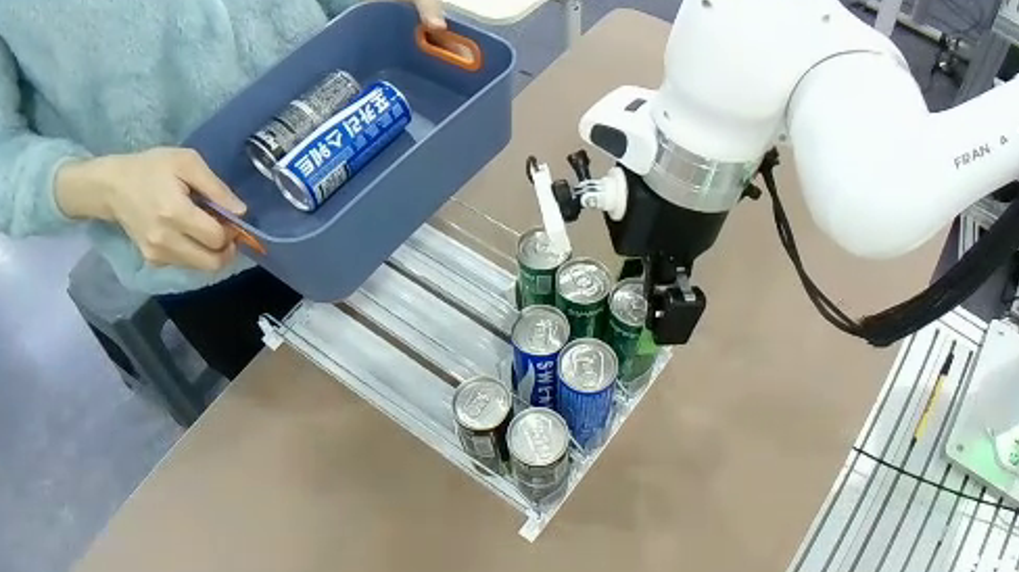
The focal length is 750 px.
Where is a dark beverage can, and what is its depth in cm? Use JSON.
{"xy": [483, 401], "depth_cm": 63.5}
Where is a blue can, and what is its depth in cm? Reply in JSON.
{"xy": [345, 145], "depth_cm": 62.4}
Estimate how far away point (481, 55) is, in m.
0.660
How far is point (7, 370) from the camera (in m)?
1.872
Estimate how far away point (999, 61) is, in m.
1.433
